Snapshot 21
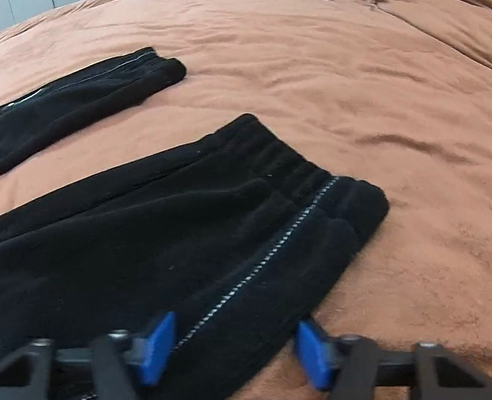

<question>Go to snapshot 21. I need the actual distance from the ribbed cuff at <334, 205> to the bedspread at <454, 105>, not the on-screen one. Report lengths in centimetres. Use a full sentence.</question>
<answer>The distance from the ribbed cuff at <334, 205> to the bedspread at <454, 105> is 21.4 centimeters.</answer>
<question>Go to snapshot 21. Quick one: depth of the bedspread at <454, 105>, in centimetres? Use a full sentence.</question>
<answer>The bedspread at <454, 105> has a depth from the camera of 29.3 centimeters.</answer>
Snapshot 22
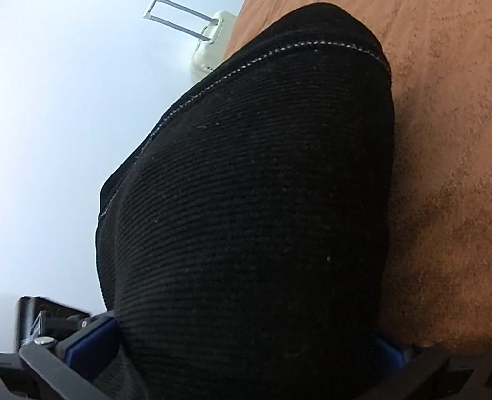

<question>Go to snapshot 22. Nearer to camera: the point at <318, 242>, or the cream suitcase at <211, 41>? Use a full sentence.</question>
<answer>Looking at the point at <318, 242> and the cream suitcase at <211, 41>, the camera sits closer to the point at <318, 242>.</answer>
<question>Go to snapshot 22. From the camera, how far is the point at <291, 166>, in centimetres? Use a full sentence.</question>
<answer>The camera's distance to the point at <291, 166> comes out to 10.2 centimeters.</answer>
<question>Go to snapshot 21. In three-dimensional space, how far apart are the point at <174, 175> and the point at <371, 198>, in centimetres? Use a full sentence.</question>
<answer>The distance of the point at <174, 175> from the point at <371, 198> is about 12.1 centimeters.</answer>
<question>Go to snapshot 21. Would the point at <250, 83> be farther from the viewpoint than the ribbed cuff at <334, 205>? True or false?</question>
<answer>true</answer>
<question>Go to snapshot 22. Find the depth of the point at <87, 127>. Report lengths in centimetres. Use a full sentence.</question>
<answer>The point at <87, 127> appears at a camera distance of 148.7 centimeters.</answer>
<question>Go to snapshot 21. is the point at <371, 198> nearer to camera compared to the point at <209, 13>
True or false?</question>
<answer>true</answer>
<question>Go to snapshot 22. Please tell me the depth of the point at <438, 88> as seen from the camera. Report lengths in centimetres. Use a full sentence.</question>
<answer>The point at <438, 88> is at a depth of 16.6 centimeters.</answer>
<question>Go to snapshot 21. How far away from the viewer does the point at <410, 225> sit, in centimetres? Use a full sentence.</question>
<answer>The camera's distance to the point at <410, 225> comes out to 18.6 centimeters.</answer>
